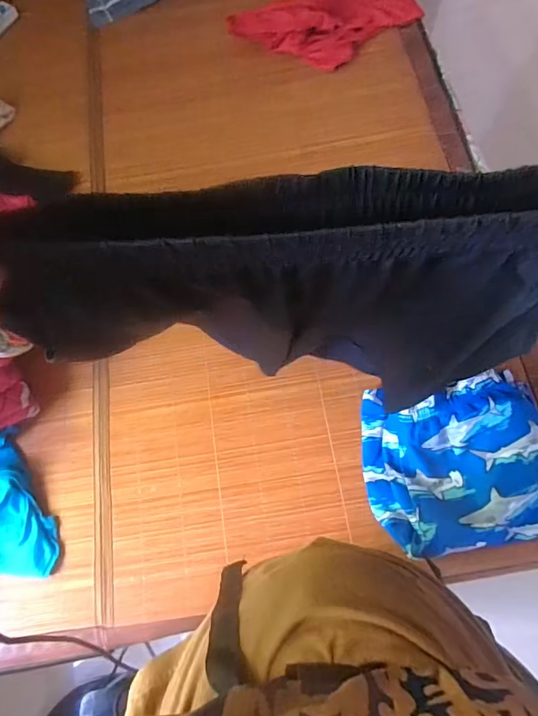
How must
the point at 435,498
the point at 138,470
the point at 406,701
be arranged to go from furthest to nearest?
the point at 138,470, the point at 435,498, the point at 406,701

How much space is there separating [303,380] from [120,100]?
70.8cm

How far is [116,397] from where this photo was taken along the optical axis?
2.369 ft

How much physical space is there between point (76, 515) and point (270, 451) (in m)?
0.311

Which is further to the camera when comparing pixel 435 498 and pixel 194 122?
pixel 194 122

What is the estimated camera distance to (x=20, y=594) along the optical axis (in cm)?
62.1

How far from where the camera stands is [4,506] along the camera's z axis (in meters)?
0.648

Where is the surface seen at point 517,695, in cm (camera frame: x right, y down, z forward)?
(11.2, 15.2, 20.5)

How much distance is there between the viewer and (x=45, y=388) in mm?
724

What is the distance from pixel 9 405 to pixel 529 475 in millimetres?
749

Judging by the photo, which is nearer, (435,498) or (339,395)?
(435,498)

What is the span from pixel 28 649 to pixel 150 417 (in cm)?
35.4

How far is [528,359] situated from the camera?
0.691 metres

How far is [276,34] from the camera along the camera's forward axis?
34.65 inches

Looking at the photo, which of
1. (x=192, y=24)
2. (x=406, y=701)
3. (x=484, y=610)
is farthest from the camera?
(x=484, y=610)

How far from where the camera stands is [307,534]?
647 millimetres

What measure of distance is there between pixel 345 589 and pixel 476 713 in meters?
0.120

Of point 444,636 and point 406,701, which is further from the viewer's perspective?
point 444,636

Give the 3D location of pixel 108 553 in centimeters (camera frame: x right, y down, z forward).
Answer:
(-23.7, 28.7, 64.7)

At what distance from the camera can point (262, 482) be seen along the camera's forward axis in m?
0.672

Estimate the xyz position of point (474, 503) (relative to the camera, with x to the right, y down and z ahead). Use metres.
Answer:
(0.271, 0.192, 0.592)

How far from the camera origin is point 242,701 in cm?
21.1

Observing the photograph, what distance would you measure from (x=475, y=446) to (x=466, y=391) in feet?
0.260
